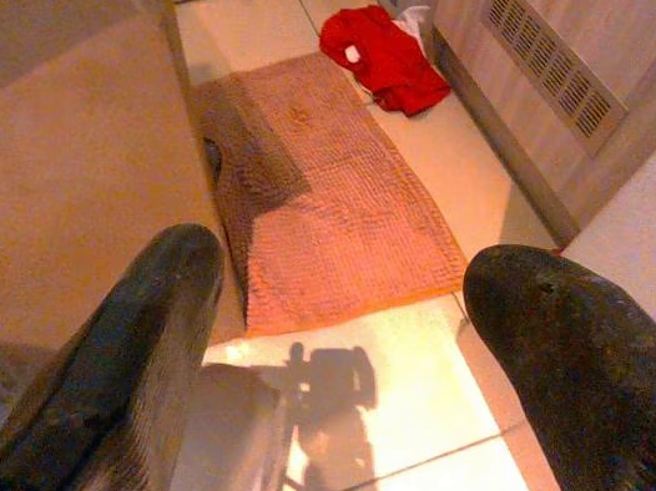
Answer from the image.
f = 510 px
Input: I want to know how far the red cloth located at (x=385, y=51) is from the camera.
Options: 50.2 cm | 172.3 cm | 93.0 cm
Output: 93.0 cm
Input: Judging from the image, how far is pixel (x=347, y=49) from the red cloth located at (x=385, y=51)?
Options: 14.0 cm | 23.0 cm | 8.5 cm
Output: 8.5 cm
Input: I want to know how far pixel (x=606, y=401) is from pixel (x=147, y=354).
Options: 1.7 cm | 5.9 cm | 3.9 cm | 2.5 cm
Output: 5.9 cm
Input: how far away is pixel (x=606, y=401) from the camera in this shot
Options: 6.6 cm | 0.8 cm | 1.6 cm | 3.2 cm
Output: 6.6 cm
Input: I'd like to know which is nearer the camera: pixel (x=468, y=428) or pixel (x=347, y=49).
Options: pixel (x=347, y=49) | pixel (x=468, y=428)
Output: pixel (x=468, y=428)
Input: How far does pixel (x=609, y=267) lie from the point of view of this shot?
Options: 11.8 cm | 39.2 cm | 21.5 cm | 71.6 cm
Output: 39.2 cm
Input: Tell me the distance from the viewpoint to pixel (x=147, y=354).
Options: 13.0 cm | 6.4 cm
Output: 6.4 cm
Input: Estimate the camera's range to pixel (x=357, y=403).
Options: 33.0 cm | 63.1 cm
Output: 63.1 cm
